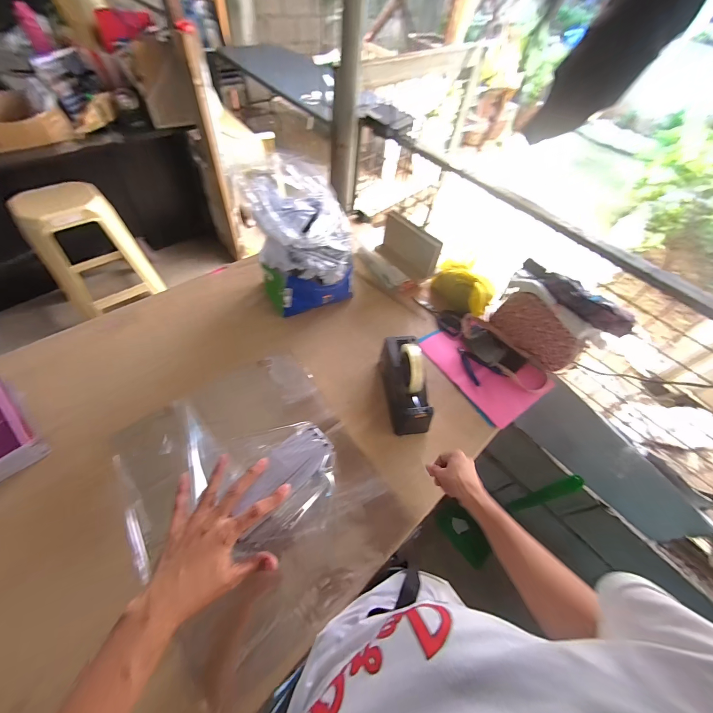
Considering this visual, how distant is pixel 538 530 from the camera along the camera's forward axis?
131.1 cm

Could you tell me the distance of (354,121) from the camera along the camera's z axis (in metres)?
0.96

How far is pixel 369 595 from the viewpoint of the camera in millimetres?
438

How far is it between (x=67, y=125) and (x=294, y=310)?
177.1cm

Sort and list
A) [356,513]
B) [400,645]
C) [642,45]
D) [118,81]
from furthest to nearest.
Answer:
[118,81]
[642,45]
[356,513]
[400,645]

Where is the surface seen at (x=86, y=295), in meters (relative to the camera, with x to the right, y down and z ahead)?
(-1.624, -0.368, 1.854)

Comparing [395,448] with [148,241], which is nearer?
[395,448]

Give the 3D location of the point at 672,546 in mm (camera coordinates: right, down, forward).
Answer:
(1026, 616, 1001)

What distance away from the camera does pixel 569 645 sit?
7.58 inches

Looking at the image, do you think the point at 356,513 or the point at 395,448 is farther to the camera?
the point at 395,448

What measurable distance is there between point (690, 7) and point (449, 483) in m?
1.17

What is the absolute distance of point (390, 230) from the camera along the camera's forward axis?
36.00 inches

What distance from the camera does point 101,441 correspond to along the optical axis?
625 mm

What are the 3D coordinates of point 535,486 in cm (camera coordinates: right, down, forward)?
(69.0, 50.0, 118.7)

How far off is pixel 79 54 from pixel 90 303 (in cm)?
137.7

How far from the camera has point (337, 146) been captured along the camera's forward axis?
40.43 inches

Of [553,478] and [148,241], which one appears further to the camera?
[148,241]

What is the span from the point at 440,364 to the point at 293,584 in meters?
0.57

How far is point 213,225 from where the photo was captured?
2.53 meters

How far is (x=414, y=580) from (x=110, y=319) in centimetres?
87.5

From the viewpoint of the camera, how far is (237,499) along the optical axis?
0.37 meters

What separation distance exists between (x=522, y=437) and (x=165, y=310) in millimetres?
1225

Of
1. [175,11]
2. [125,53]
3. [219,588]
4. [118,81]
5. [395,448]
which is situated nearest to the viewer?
[219,588]
